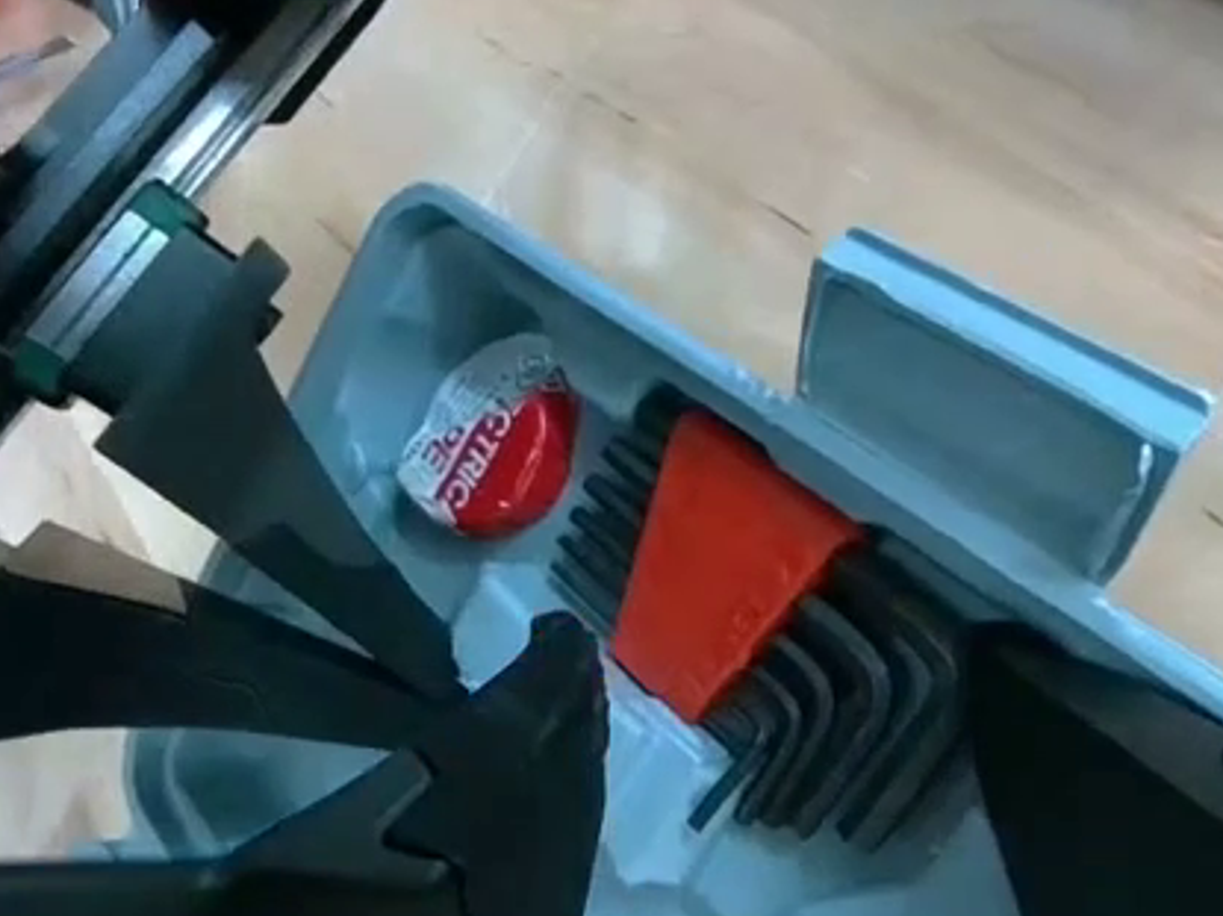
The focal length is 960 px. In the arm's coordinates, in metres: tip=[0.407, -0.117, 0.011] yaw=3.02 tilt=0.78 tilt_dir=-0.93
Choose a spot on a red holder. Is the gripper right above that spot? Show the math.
Red holder: at (720, 572)
Where the gripper would land: (831, 667)
Gap right in the picture ≈ -0.015 m
Gap up in the picture ≈ 0.012 m
Picture right, in the arm's axes = (cos(yaw), sin(yaw)) = (cos(3.02), sin(3.02)) = (-0.993, 0.121)
Picture up, in the arm's axes = (-sin(yaw), cos(yaw)) = (-0.121, -0.993)
Move = gap right × picture right + gap up × picture up = -0.015 × (-0.993, 0.121) + 0.012 × (-0.121, -0.993) = (0.013, -0.014) m
Goal = tip + move = (0.407, -0.117) + (0.013, -0.014) = (0.420, -0.131) m
Distance to move = √(0.013² + (-0.014)²) = 0.019 m
Lined up (within 0.02 m)? 0.019 < 0.02, so yes
